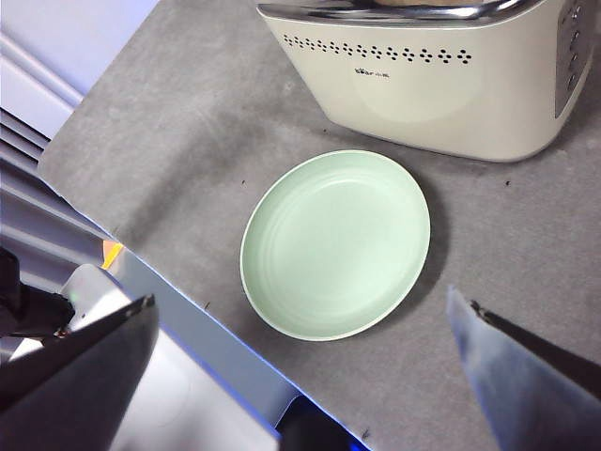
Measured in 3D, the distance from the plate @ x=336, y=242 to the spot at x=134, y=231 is 30.8 cm.
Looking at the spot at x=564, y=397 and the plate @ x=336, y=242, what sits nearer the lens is the spot at x=564, y=397.
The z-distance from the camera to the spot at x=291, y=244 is 45.3 cm.
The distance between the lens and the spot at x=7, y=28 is 124.3 cm.
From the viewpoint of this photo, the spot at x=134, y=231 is 58.2 cm away.
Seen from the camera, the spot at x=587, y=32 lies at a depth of 31.5 cm.
